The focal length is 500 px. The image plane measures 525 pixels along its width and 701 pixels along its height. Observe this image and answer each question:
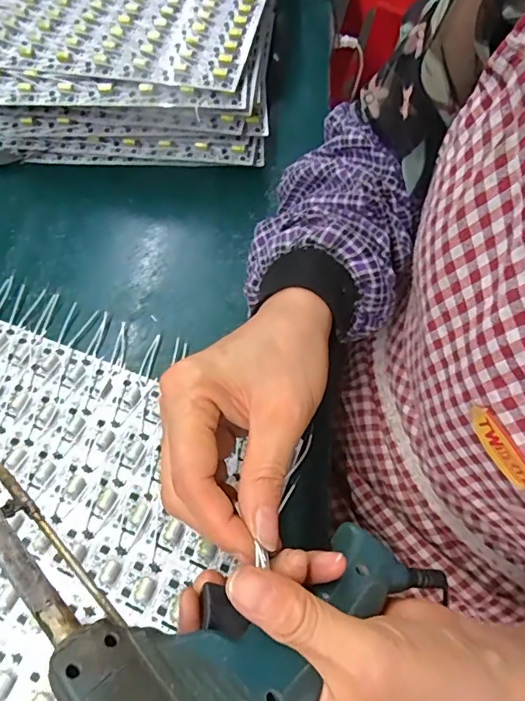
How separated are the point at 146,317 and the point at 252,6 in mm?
332

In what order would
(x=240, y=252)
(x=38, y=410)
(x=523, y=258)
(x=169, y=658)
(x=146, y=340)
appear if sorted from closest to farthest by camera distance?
1. (x=169, y=658)
2. (x=523, y=258)
3. (x=38, y=410)
4. (x=146, y=340)
5. (x=240, y=252)

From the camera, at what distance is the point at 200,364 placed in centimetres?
22.2

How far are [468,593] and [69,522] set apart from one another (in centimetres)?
25.9

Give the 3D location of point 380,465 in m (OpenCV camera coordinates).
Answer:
(0.083, 0.084, 0.367)

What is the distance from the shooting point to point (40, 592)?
18.8 centimetres

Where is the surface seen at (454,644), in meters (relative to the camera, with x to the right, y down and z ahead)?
(0.074, 0.116, 0.198)

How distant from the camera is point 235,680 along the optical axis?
0.176 m

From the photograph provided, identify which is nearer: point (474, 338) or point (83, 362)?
point (474, 338)

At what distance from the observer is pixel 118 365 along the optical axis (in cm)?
35.1

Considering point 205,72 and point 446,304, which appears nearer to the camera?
point 446,304

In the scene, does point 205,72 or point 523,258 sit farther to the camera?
point 205,72

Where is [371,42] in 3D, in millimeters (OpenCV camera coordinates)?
(301, -874, 1513)

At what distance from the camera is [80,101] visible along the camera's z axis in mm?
424

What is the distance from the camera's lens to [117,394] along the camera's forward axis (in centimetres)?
33.7

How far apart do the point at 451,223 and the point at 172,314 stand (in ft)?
0.689

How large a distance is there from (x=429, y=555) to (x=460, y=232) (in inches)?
8.65

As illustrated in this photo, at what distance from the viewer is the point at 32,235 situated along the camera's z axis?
424 millimetres

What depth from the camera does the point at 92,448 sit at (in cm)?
31.1

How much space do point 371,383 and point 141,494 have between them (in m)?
0.194

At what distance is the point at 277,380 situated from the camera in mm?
228

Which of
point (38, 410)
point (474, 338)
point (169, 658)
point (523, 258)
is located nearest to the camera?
point (169, 658)

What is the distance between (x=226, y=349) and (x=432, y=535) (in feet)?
0.727
